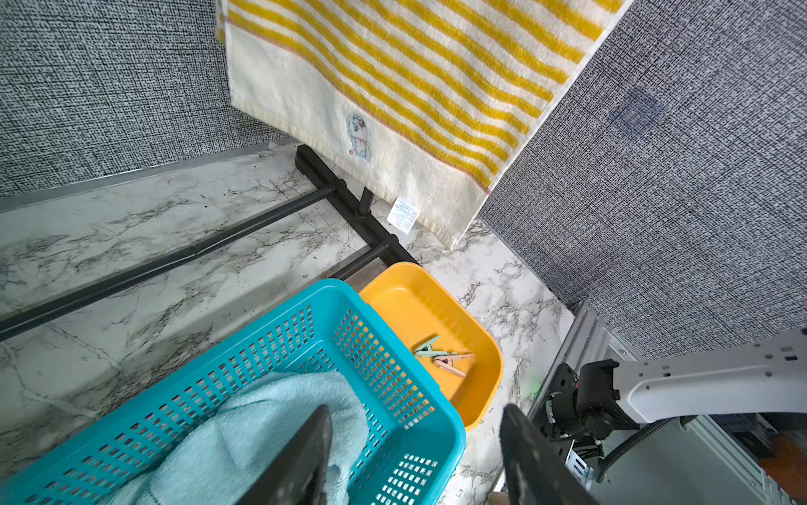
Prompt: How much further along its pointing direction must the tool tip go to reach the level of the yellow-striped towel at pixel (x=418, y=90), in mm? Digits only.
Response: 256

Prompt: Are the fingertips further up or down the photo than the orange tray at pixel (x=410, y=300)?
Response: down

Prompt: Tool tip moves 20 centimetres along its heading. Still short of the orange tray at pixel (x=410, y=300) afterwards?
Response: yes

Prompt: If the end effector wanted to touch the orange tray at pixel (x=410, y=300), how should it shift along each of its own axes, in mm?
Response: 3 to the left, 211 down, 363 forward

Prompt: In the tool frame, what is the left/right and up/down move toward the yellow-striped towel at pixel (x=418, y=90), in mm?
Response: 6 to the right, 100 up

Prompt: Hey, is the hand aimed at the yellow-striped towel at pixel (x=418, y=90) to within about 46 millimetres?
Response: no

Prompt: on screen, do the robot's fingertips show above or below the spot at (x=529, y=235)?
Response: below

